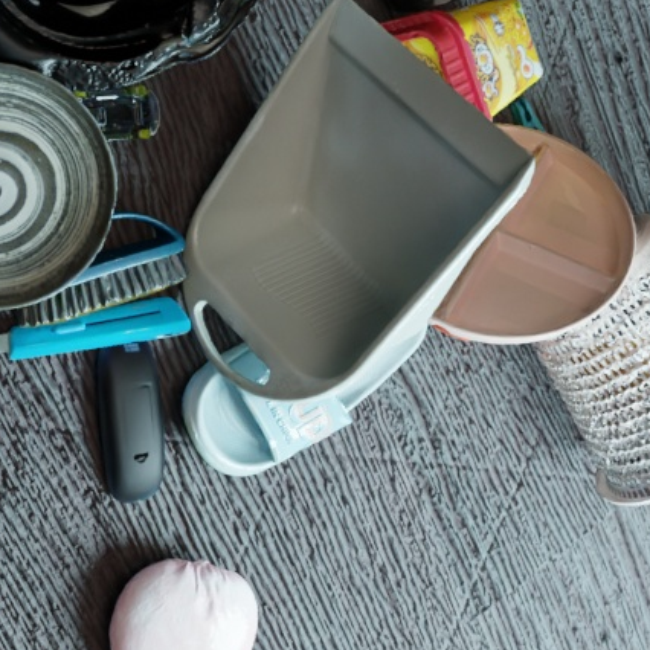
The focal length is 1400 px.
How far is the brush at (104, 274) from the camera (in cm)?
106.1
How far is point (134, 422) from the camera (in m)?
1.08
